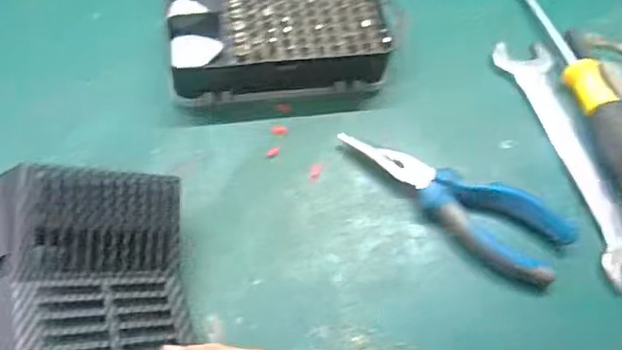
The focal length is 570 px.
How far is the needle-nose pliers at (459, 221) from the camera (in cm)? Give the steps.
Edge pixels: (337, 134), (554, 279)
Physical size across the view ≈ 16.9 cm
Apparent size = √((554 - 337)² + (279 - 134)²) = 261 px
Depth = focal length · physical size / apparent size = 570 · 16.9 / 261 = 36.9 cm
